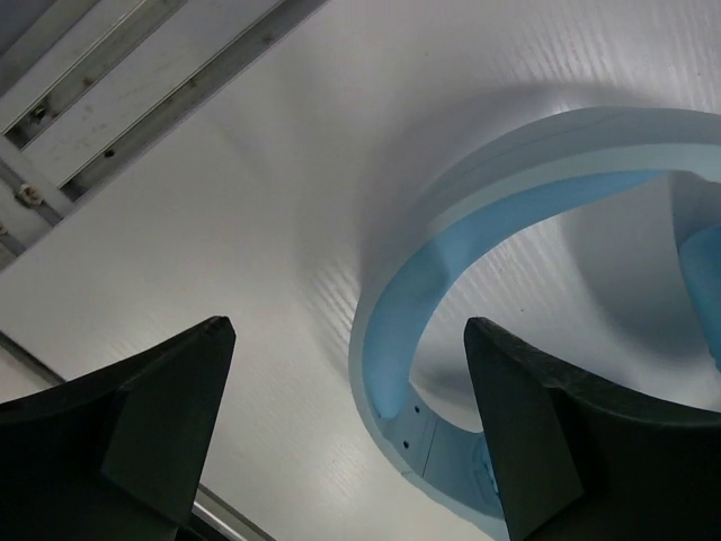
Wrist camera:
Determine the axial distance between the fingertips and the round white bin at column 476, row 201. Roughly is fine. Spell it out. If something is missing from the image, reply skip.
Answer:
skip
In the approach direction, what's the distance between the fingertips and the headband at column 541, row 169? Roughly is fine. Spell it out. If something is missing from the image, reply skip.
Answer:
two centimetres
